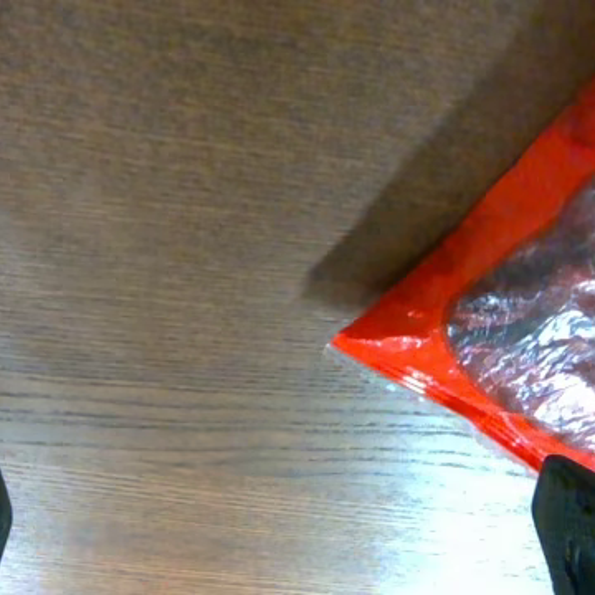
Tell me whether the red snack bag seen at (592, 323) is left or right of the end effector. Hmm, right.
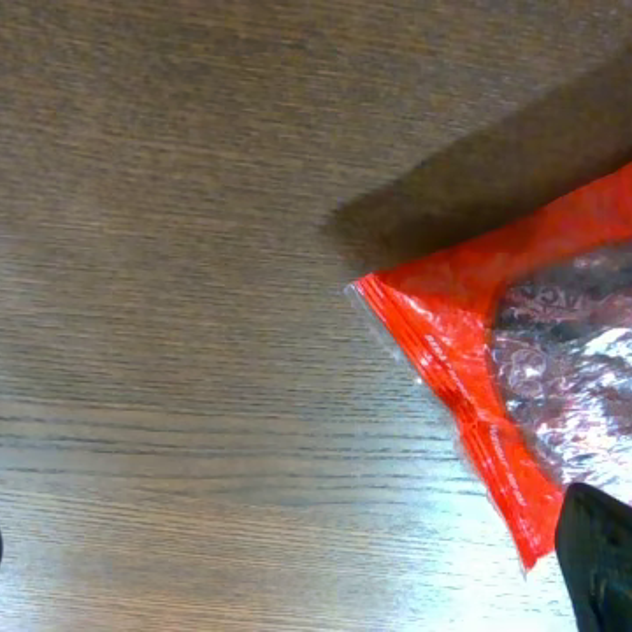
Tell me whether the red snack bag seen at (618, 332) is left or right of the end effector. Hmm, right.
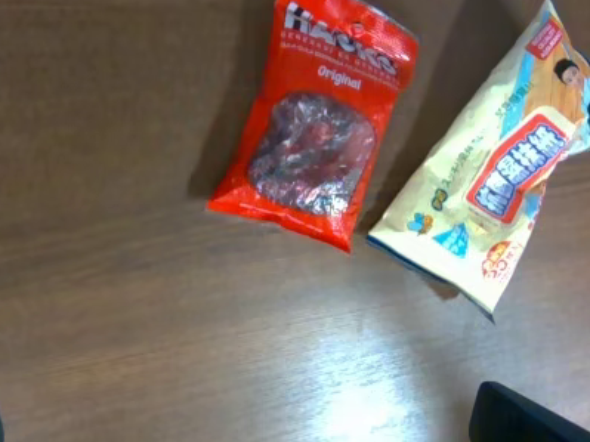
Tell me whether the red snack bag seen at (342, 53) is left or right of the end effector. Hmm, right.
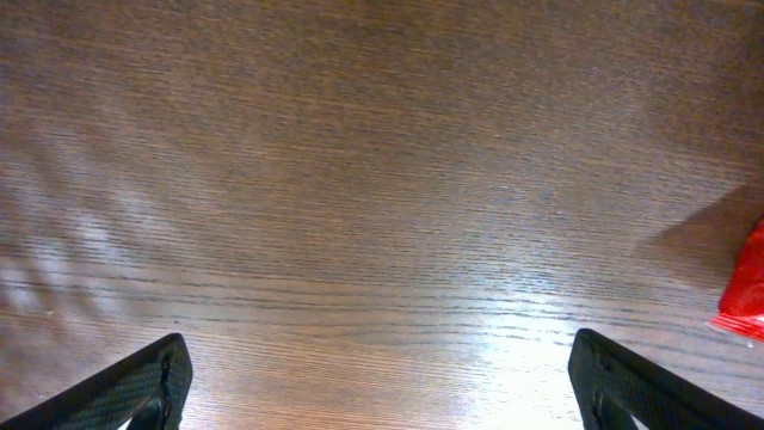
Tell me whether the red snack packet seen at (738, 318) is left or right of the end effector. Hmm, right.
